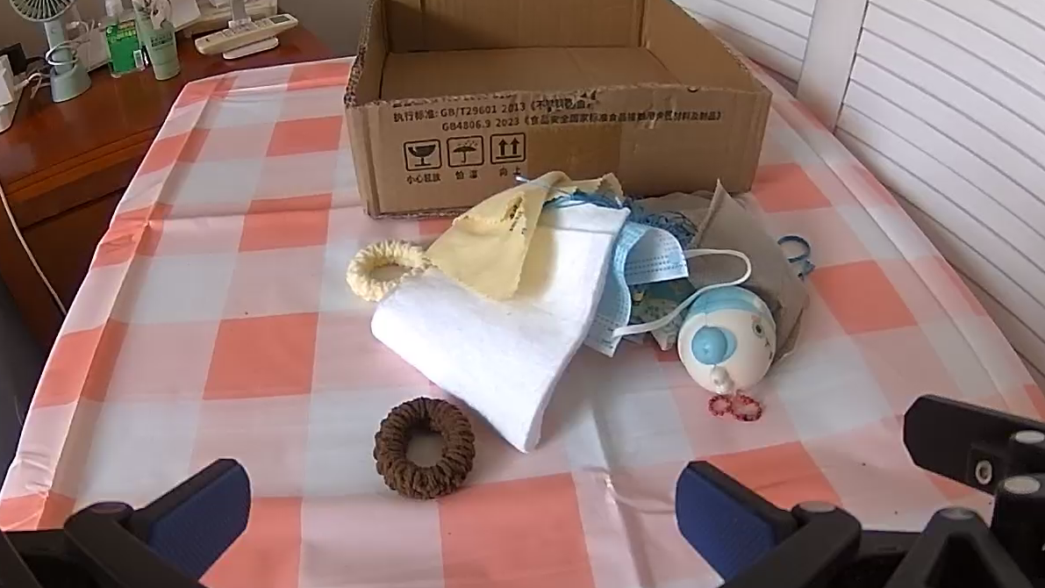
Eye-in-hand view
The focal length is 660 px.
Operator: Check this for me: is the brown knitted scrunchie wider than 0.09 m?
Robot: No
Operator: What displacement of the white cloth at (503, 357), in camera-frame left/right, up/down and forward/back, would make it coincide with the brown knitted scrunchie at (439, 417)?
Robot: 0.026 m to the left, 0.025 m down, 0.002 m forward
